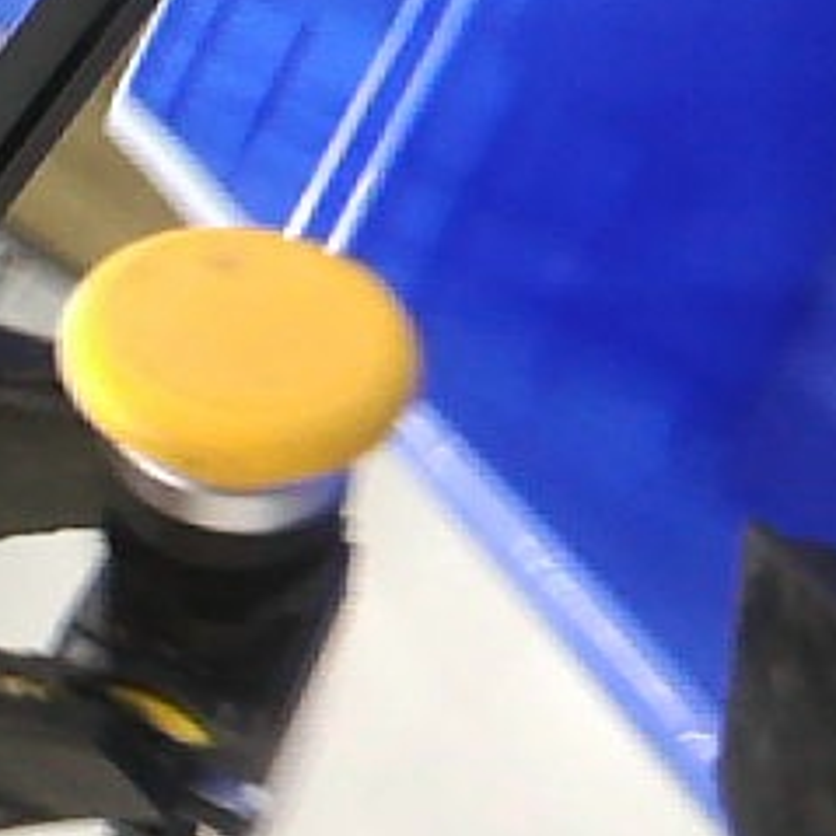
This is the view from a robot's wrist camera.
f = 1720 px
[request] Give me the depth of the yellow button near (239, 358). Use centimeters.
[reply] It's roughly 18.0cm from the lens.
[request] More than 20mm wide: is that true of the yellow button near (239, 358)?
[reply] yes
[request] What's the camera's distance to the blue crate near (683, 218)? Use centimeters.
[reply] Somewhere near 57.9cm.
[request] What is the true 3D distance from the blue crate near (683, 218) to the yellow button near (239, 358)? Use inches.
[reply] It's about 16.8in.
